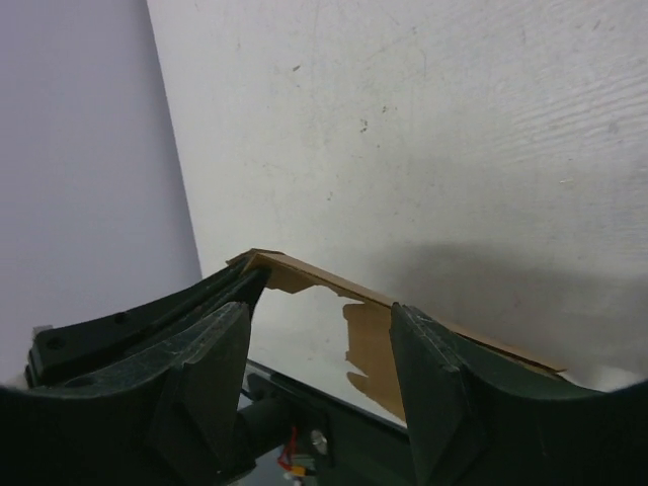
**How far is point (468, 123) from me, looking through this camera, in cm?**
25.3

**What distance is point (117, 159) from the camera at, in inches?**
26.9

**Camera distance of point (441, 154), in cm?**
27.2

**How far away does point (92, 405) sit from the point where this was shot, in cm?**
4.7

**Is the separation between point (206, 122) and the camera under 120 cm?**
yes

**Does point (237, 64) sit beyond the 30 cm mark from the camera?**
yes

